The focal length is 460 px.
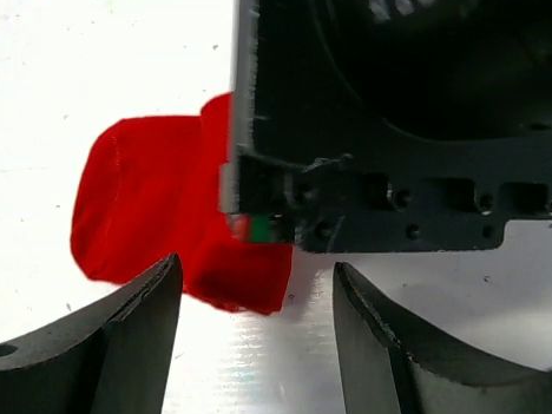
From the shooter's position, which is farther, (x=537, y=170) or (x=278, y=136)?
(x=537, y=170)

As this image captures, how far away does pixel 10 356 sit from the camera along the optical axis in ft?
0.230

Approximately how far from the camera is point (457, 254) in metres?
0.174

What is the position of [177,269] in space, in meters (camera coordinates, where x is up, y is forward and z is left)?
(-0.019, 0.142, 0.030)

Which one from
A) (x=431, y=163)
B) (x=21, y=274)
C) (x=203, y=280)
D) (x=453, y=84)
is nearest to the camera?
(x=453, y=84)

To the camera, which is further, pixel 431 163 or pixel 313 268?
pixel 313 268

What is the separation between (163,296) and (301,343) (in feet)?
0.253

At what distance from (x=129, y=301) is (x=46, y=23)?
0.225 m

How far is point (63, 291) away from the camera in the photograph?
21.9 centimetres

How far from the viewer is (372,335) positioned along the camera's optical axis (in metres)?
0.090

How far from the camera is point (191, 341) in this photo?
0.196 meters

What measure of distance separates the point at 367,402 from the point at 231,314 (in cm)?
10.6

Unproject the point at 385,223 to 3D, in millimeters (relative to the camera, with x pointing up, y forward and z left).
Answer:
(-3, 91, -22)

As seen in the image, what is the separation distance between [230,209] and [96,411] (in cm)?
4.2

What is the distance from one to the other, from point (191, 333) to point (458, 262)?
0.369ft

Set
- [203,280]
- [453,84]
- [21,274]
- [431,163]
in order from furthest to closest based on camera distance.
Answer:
1. [21,274]
2. [203,280]
3. [431,163]
4. [453,84]

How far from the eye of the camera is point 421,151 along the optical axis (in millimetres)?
88

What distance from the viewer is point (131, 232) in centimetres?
20.9

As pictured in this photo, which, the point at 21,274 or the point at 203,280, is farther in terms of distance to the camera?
the point at 21,274

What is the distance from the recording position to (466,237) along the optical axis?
99 mm

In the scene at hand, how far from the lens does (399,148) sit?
86 millimetres

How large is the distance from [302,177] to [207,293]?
101 mm

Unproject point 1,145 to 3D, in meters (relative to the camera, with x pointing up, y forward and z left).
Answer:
(0.034, 0.251, 0.150)
